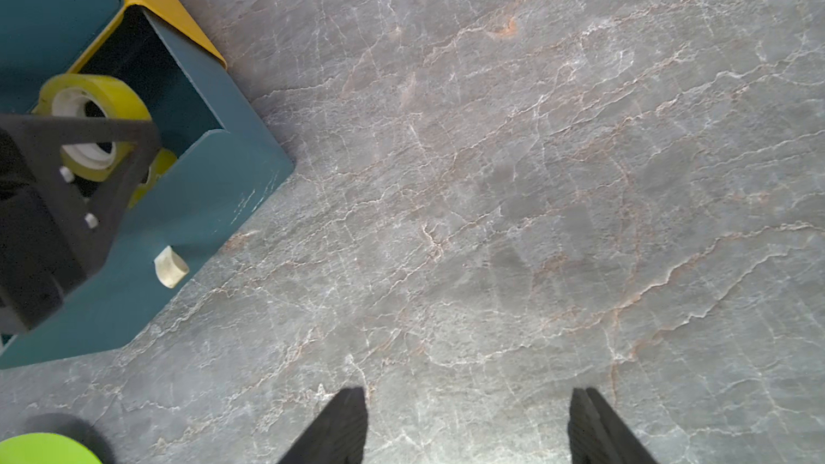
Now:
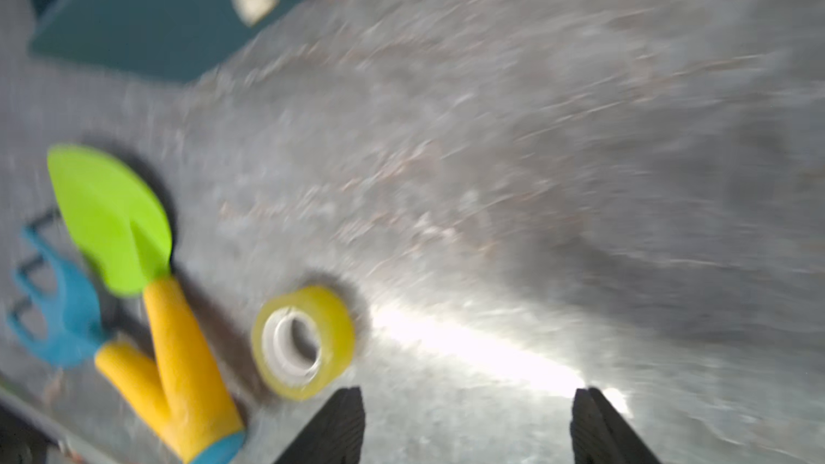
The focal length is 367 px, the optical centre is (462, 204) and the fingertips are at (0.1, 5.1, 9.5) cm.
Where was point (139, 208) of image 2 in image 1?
out of view
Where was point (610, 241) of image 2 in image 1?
[445, 358]
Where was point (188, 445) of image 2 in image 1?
out of view
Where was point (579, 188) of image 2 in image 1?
[417, 328]
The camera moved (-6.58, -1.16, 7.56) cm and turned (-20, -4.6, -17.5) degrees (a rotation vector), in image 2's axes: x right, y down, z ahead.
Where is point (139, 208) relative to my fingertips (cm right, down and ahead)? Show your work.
Same point in image 1: out of view, so can't triangulate
Estimated depth ≈ 22.2 cm
Right of the camera = (x - centre x) × depth / focal length = (139 - 462) × 22.2 / 367 = -19.5 cm
Down from the camera = (y - centre y) × depth / focal length = (208 - 204) × 22.2 / 367 = 0.2 cm
Offset = (right, down, depth) - fingertips = (-19.5, 0.2, 22.2) - (0.1, 5.1, 9.5) = (-19.6, -4.9, 12.7) cm
Between the fingers? no
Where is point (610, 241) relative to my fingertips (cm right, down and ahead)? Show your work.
Same point in image 1: (445, 358)
Lens distortion: small
Without the rotation = (445, 358) rotated by (20, 4.6, 17.5) degrees = (451, 216)
Parallax in x = 451 - 610 = -159 px
Pixels from centre = 451 - 462 = -11 px
Depth = (focal length × move right - pixels from centre × move ahead) / parallax = (367 × (-6.58) - (-11) × 7.56) / (-159) = (-2414.86 - (-83.16)) / (-159) = -2331.7 / (-159) = 14.7 cm
Right of the camera = (x - centre x) × depth / focal length = (610 - 462) × 14.7 / 367 = 5.9 cm
Down from the camera = (y - centre y) × depth / focal length = (241 - 204) × 14.7 / 367 = 1.5 cm
Offset = (right, down, depth) - fingertips = (5.9, 1.5, 14.7) - (0.1, 5.1, 9.5) = (5.8, -3.6, 5.2) cm
Between the fingers? no
